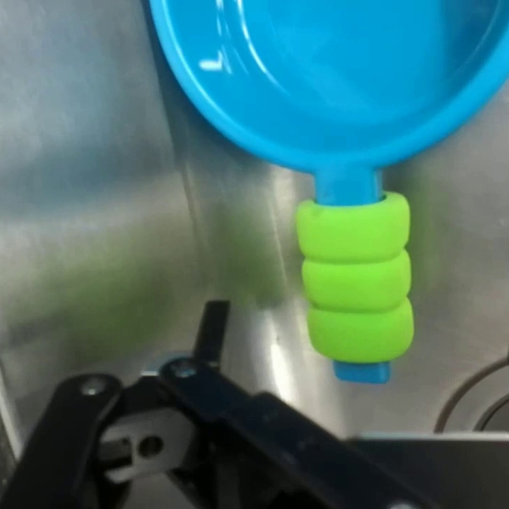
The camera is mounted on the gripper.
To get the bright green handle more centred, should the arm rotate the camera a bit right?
Yes.

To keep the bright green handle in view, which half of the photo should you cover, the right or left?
Left.

